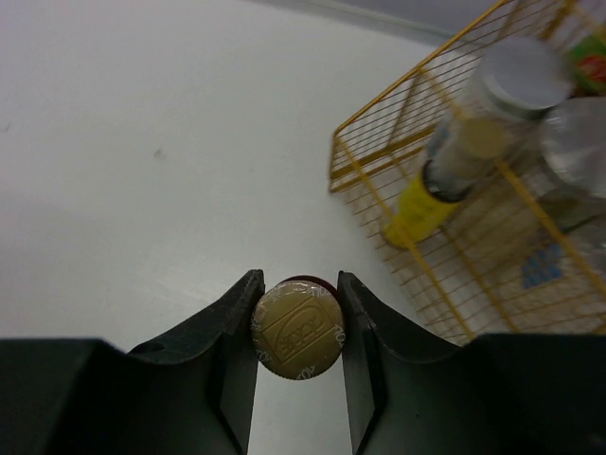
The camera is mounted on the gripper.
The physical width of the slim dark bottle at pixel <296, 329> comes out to 1.1 inches.
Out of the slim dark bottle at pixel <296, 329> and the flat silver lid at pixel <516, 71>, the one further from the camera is the flat silver lid.
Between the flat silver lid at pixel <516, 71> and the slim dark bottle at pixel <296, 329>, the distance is 8.8 inches.
